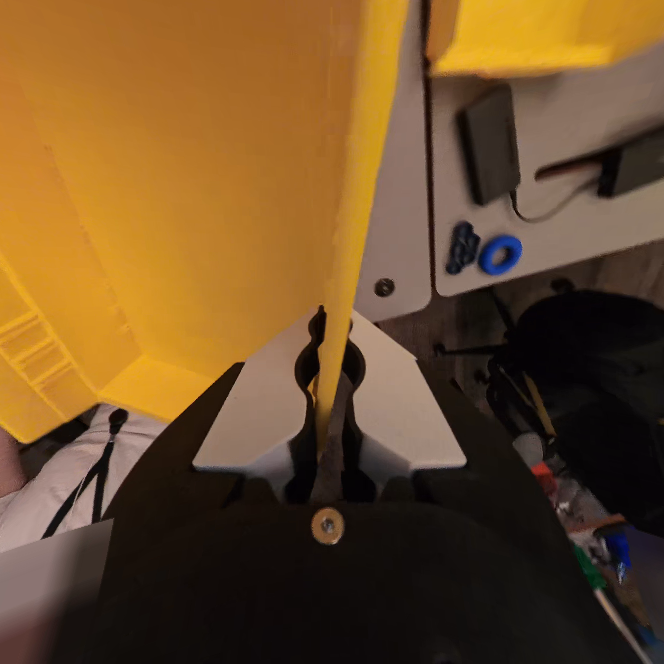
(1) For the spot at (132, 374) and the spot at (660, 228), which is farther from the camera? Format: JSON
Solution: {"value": "spot at (660, 228)"}
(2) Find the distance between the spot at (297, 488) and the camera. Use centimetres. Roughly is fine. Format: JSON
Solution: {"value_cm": 17}
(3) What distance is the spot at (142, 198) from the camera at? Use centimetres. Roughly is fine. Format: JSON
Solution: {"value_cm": 16}
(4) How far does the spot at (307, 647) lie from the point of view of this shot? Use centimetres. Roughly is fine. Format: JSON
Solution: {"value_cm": 4}
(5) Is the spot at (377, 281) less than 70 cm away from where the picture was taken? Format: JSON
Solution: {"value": true}
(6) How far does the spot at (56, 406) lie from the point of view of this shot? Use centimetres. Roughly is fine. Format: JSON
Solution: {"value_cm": 21}
